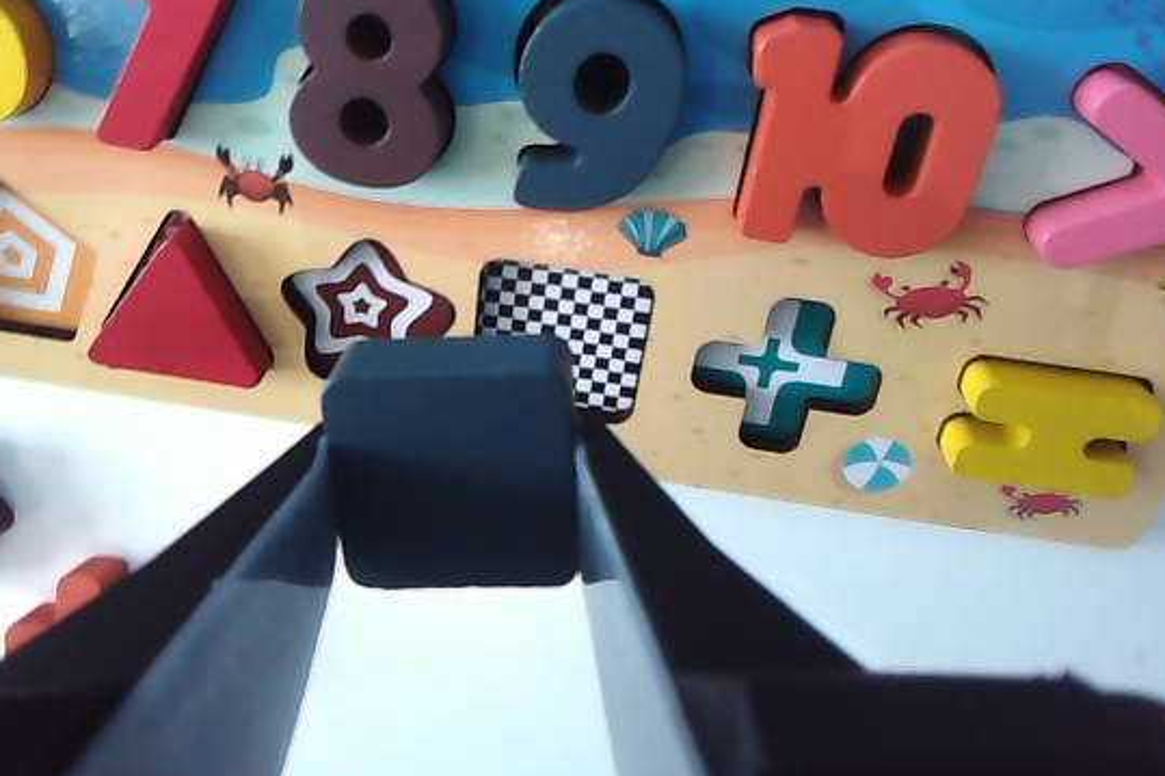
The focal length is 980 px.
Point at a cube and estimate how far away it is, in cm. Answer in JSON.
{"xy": [452, 431], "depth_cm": 11.0}
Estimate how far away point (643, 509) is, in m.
0.090
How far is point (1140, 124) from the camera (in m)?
0.157
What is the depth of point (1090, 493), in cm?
19.0
